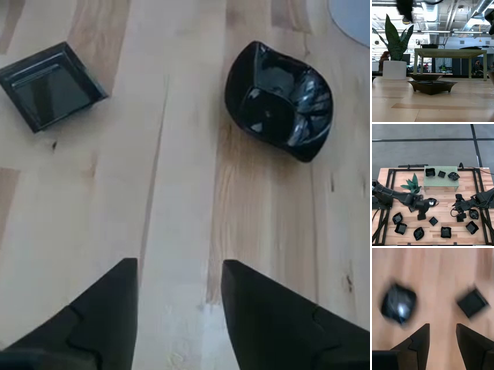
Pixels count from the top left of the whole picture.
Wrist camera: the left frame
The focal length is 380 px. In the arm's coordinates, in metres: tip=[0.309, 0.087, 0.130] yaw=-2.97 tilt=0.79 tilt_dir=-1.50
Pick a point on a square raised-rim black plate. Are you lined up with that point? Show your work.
Square raised-rim black plate: pixel (50, 85)
Going straight down, the gripper lands at: (139, 333)
Gap right in the image ~ -0.072 m
Gap up in the image ~ 0.178 m
Image right, in the arm's axes = (cos(yaw), sin(yaw)) = (cos(-2.97), sin(-2.97)) = (-0.985, -0.171)
Image up, in the arm's axes = (-sin(yaw), cos(yaw)) = (0.171, -0.985)
Move = gap right * image right + gap up * image up = -0.072 * (-0.985, -0.171) + 0.178 * (0.171, -0.985) = (0.101, -0.163) m
Goal = tip + move = (0.309, 0.087) + (0.101, -0.163) = (0.410, -0.076) m
Distance to move = sqrt(0.101**2 + (-0.163)**2) = 0.192 m
Lined up (within 0.02 m)? 0.192 >= 0.02, so no
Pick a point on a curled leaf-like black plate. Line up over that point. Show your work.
Curled leaf-like black plate: pixel (281, 97)
Going straight down, the gripper lands at: (139, 333)
Gap right in the image ~ 0.107 m
Gap up in the image ~ 0.175 m
Image right, in the arm's axes = (cos(yaw), sin(yaw)) = (cos(-2.97), sin(-2.97)) = (-0.985, -0.171)
Image up, in the arm's axes = (-sin(yaw), cos(yaw)) = (0.171, -0.985)
Move = gap right * image right + gap up * image up = 0.107 * (-0.985, -0.171) + 0.175 * (0.171, -0.985) = (-0.075, -0.191) m
Goal = tip + move = (0.309, 0.087) + (-0.075, -0.191) = (0.234, -0.104) m
Distance to move = sqrt((-0.075)**2 + (-0.191)**2) = 0.205 m
Lined up before the move (within 0.02 m)? 0.205 >= 0.02, so no
